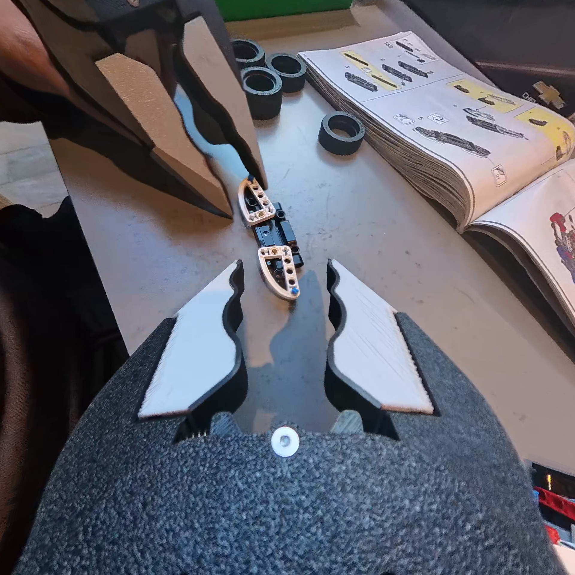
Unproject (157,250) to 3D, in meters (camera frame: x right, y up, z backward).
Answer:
(-0.092, 0.026, -0.171)

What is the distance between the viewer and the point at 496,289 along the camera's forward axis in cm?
19.7

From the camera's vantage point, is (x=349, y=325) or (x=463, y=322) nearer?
(x=349, y=325)

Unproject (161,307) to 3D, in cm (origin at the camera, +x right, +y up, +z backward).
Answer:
(-8.2, -1.3, -15.7)

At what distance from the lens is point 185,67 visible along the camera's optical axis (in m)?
0.145

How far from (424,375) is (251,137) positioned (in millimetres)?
179

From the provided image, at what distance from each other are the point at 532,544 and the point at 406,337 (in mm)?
50

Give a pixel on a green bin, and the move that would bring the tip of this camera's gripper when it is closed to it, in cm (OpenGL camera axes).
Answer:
(280, 7), offset (-0.9, 33.4, -14.8)

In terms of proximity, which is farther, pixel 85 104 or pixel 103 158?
pixel 103 158

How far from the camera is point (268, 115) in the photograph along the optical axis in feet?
0.762

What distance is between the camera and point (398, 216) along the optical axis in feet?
0.697

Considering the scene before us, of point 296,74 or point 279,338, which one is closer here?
point 279,338

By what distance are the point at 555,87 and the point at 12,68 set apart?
1.624 ft

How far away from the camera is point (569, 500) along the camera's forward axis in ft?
0.425

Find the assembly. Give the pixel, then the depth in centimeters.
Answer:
(270, 230), 18.2 centimeters

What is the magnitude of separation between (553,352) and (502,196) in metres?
0.135

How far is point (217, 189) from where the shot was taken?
16.6cm

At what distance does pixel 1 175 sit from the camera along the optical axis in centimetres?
92.3

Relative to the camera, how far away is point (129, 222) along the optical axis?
6.94 inches
